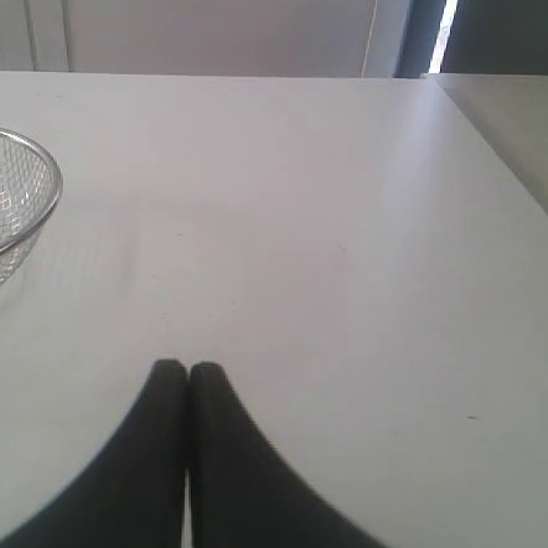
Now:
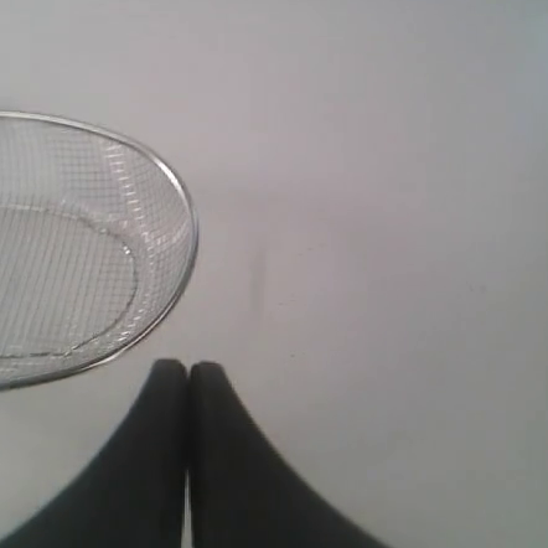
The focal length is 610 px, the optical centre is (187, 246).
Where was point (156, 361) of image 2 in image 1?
[14, 326]
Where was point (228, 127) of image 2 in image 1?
[99, 159]
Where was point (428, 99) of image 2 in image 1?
[279, 141]
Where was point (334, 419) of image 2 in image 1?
[211, 359]
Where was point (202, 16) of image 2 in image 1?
[75, 96]
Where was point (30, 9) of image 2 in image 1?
out of view
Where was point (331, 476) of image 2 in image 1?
hidden
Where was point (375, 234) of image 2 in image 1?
[241, 224]
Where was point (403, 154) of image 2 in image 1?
[261, 173]
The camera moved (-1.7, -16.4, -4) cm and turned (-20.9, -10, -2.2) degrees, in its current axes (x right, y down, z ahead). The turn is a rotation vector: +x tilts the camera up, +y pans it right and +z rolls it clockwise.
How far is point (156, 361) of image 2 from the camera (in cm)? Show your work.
Same point in image 1: (14, 326)
Lens distortion: small
Corrected for the turn = (14, 326) rotated by (20.9, 10, 2.2) degrees = (125, 96)
Parallax in y = 96 - 361 = -265 px
Pixels from centre = 96 - 246 = -150 px
Depth = (focal length * move down - pixels from centre * move ahead) / parallax = (610 * (-16.4) - (-150) * (-4)) / (-265) = (-10004 - 600) / (-265) = -10604 / (-265) = 40.0 cm
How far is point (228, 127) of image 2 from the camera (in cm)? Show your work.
Same point in image 1: (99, 159)
Lens distortion: small
Corrected for the turn = (99, 159) rotated by (20.9, 10, 2.2) degrees = (211, -92)
Parallax in y = -92 - 127 = -219 px
Pixels from centre = -92 - 246 = -338 px
Depth = (focal length * move down - pixels from centre * move ahead) / parallax = (610 * (-16.4) - (-338) * (-4)) / (-219) = (-10004 - 1352) / (-219) = -11356 / (-219) = 51.9 cm
